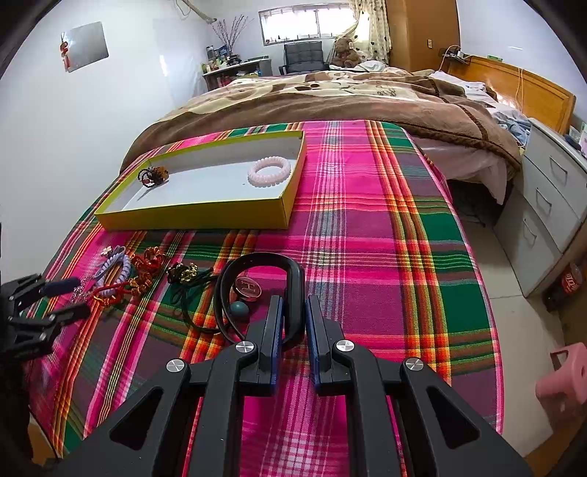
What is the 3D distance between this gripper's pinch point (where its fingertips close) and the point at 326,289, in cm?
3.2

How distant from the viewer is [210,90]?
7.070ft

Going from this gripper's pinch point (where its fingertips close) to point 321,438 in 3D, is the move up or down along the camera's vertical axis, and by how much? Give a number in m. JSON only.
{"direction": "down", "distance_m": 0.065}

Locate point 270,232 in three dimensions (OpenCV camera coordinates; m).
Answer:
(-0.018, -0.012, 0.194)

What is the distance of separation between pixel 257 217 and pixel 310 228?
4.6cm

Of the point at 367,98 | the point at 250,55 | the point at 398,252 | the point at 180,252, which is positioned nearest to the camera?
the point at 398,252

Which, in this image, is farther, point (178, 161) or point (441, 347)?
point (178, 161)

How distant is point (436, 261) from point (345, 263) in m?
0.074

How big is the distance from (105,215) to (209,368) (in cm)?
27.4

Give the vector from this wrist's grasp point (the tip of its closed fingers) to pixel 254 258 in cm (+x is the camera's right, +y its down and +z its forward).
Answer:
(-2.5, -2.8, 1.8)

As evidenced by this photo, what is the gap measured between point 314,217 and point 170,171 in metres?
0.278

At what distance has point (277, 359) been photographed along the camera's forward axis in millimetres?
75

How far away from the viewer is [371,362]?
6.8cm

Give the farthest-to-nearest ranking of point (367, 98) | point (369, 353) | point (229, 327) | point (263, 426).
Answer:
point (367, 98)
point (229, 327)
point (263, 426)
point (369, 353)

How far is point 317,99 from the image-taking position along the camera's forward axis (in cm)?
72.7

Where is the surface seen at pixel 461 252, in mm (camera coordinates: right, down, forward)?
(140, 5, 148)

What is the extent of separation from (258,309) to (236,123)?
737 millimetres

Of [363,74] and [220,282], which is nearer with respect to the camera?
[220,282]

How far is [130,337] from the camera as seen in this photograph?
0.138m

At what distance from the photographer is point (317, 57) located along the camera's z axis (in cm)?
193.6

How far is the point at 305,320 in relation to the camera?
112 millimetres

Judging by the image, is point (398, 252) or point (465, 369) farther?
point (398, 252)

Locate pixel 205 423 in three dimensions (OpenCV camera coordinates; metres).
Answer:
(-0.022, 0.046, 0.042)

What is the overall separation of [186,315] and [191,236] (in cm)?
8.6

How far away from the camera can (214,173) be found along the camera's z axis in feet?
0.935

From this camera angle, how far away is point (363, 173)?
0.238 m

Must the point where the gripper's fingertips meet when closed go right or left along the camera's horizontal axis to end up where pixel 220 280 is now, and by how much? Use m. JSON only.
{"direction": "left", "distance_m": 0.046}
